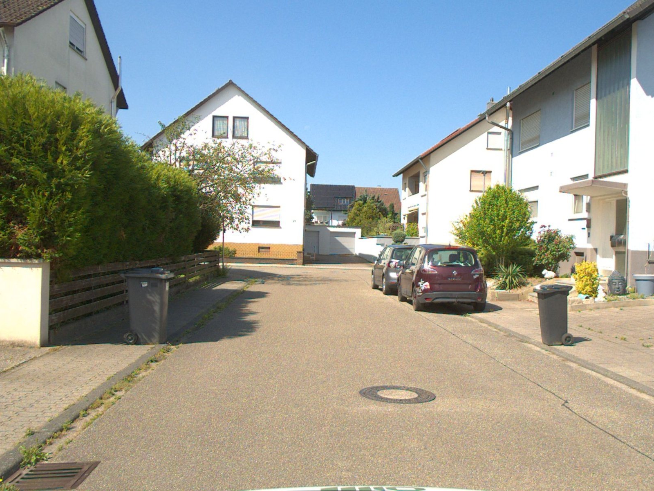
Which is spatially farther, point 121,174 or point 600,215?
point 600,215

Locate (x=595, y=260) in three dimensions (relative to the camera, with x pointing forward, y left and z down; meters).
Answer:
(19.43, -7.96, 0.43)

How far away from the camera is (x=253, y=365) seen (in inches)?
329

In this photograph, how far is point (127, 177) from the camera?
11.0 metres

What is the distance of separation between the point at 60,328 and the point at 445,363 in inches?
219

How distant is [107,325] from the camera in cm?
1151

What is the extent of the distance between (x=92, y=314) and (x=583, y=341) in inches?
333

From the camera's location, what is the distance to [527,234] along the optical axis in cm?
2128

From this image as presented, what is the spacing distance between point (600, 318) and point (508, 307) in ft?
10.0

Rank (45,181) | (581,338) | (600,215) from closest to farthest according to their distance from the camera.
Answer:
(45,181) < (581,338) < (600,215)

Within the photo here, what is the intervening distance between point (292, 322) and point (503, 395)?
660 cm

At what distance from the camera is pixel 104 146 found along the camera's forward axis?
988 cm

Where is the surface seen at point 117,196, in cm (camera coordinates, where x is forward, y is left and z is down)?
(1102, 348, -77)

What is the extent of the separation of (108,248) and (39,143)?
2878mm

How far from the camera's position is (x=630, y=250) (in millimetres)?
17118

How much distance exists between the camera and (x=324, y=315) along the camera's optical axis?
14.1 m

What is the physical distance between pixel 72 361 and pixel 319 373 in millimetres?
3145

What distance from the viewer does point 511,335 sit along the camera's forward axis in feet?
40.1

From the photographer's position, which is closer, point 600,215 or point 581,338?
point 581,338

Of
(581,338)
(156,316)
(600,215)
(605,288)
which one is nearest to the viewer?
(156,316)

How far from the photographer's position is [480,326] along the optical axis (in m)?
13.3

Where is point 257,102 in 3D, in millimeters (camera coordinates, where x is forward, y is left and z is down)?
(43671, 4570, -9033)

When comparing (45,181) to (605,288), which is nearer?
(45,181)
